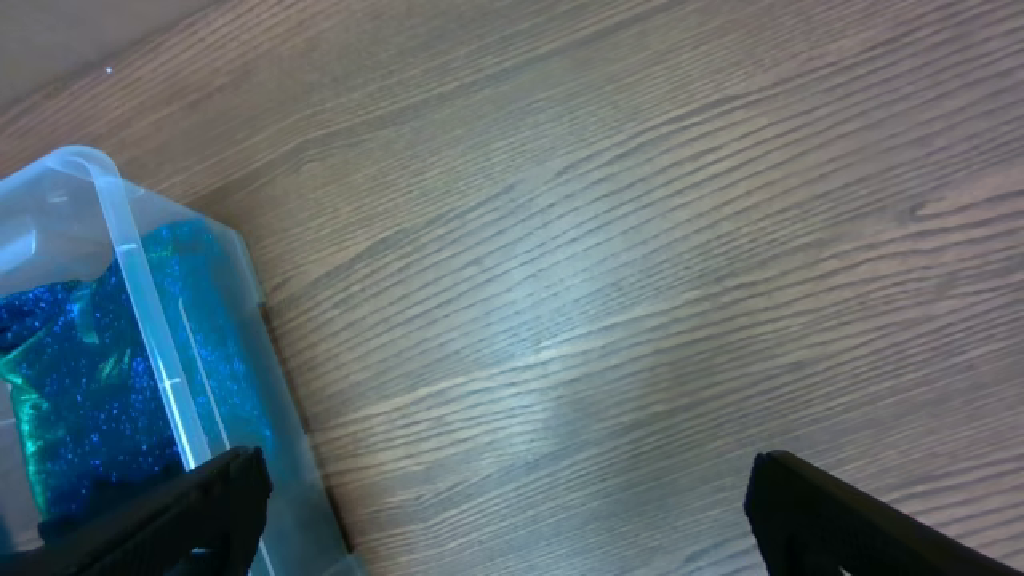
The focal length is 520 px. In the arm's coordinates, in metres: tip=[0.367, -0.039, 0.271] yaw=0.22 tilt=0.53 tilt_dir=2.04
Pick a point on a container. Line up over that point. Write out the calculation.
Container: at (144, 330)
Spot straight below the gripper: (565, 366)
Error right in the picture ≈ -0.220 m
Error up in the picture ≈ 0.024 m
Picture right, in the arm's axes = (cos(yaw), sin(yaw)) = (cos(0.22), sin(0.22)) = (0.976, 0.218)
Picture up, in the arm's axes = (-sin(yaw), cos(yaw)) = (-0.218, 0.976)
Move = error right · picture right + error up · picture up = -0.220 · (0.976, 0.218) + 0.024 · (-0.218, 0.976) = (-0.220, -0.025) m
Target = tip + move = (0.367, -0.039) + (-0.220, -0.025) = (0.147, -0.064) m
Distance to move = √((-0.220)² + (-0.025)²) = 0.221 m
Lined up to begin with (within 0.02 m)? 0.221 ≥ 0.02, so no
